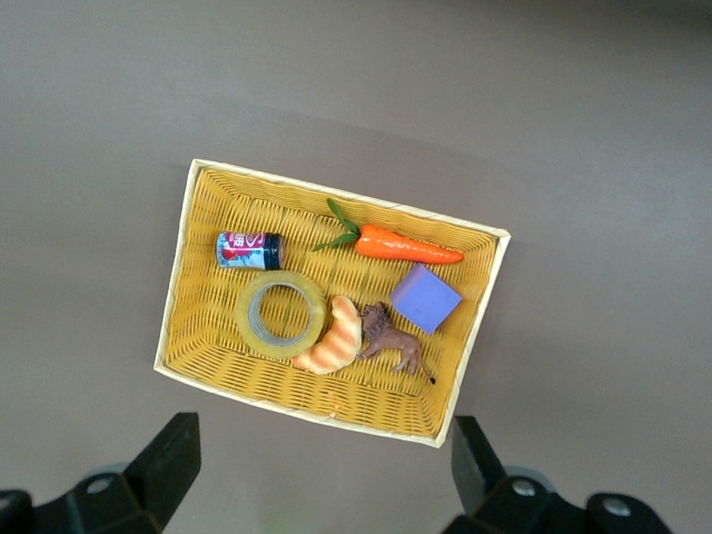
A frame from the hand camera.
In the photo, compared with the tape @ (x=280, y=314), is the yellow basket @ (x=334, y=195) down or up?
up

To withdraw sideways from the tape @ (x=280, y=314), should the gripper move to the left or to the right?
right

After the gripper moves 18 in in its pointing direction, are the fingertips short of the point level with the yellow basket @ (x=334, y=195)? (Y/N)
N

